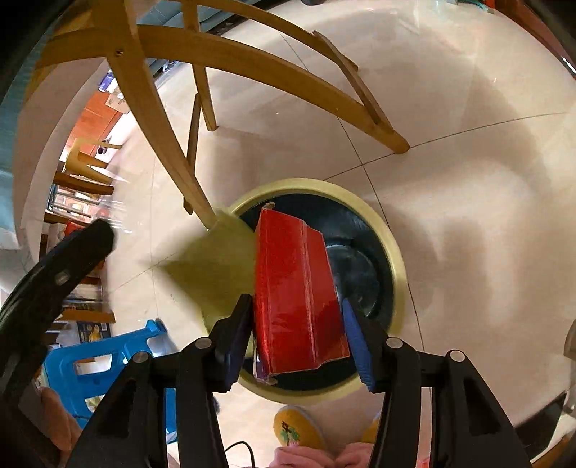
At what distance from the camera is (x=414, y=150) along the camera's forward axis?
0.401m

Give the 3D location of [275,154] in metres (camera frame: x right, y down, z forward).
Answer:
(-0.055, -0.240, 0.533)

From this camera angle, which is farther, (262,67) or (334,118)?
(334,118)

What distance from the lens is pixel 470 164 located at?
0.346m

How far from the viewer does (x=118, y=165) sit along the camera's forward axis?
1081 millimetres

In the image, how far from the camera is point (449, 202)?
363 millimetres

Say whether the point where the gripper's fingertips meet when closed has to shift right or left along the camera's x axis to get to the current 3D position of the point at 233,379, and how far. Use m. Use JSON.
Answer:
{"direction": "left", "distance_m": 0.024}

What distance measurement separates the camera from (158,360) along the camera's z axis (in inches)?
2.58

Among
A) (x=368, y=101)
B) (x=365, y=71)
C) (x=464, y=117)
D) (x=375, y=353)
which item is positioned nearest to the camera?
(x=375, y=353)

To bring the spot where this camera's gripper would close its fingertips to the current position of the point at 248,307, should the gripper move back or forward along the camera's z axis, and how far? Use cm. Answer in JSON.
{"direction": "back", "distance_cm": 2.9}

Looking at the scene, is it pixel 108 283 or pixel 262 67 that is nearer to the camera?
pixel 262 67

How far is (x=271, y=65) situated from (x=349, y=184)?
309 millimetres

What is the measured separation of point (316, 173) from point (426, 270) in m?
0.312

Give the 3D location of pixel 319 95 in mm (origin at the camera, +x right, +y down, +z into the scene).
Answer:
(29, -198, 237)

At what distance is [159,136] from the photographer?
0.730 feet

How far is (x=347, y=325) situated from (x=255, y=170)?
52.9 cm

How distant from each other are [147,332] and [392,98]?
0.994m

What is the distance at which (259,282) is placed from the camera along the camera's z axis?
10.2 centimetres

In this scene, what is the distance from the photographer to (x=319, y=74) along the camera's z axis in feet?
1.719

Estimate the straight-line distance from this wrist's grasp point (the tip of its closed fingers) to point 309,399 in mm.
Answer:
120

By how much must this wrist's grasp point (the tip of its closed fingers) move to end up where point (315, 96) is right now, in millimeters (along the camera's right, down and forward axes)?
(23, -233, 108)

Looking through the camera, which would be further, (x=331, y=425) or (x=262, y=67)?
(x=331, y=425)

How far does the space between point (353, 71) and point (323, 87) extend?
182 mm

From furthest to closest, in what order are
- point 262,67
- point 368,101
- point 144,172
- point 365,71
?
1. point 144,172
2. point 365,71
3. point 368,101
4. point 262,67

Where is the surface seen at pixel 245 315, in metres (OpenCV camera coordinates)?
(-0.023, 0.030, 0.095)

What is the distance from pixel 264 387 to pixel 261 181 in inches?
18.39

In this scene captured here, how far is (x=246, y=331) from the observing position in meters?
0.091
